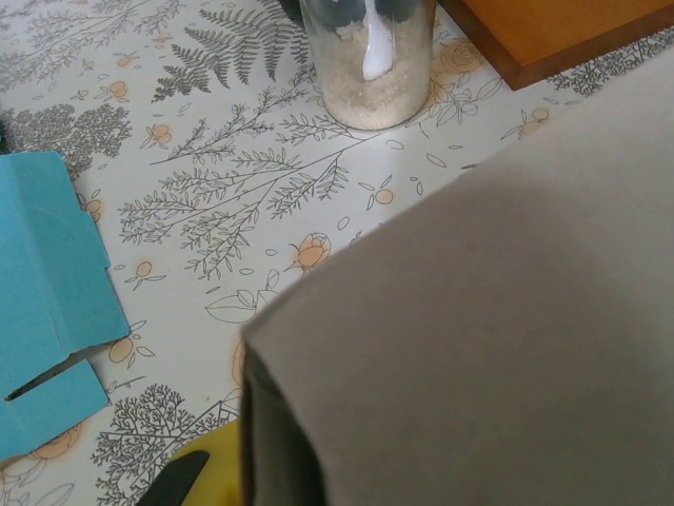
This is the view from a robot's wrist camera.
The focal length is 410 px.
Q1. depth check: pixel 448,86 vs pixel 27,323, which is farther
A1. pixel 448,86

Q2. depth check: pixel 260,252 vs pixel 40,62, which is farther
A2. pixel 40,62

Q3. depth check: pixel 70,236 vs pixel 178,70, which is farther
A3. pixel 178,70

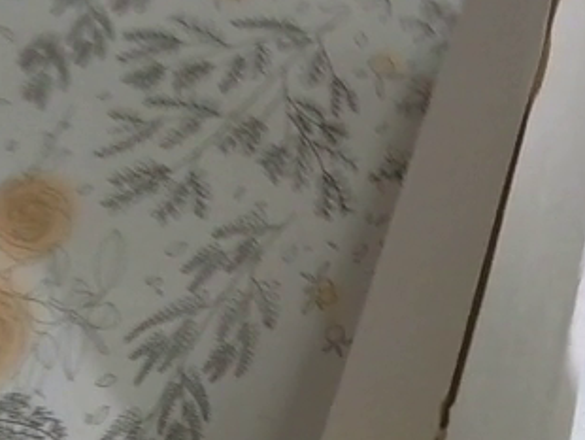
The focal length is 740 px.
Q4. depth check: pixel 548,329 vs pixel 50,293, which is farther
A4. pixel 50,293

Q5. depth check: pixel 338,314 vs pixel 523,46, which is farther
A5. pixel 338,314

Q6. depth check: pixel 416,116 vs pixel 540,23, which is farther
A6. pixel 416,116

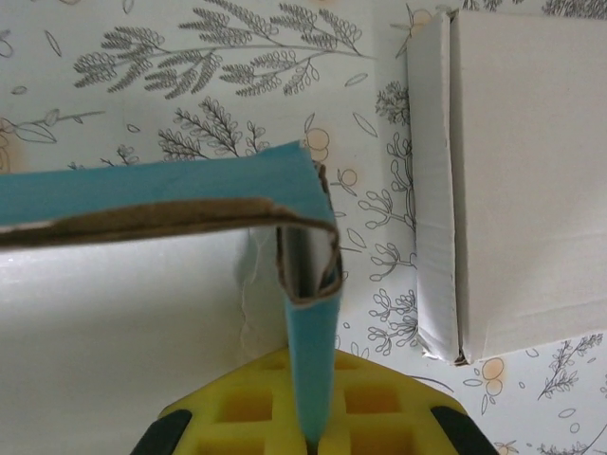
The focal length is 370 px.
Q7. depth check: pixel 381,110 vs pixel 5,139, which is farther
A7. pixel 381,110

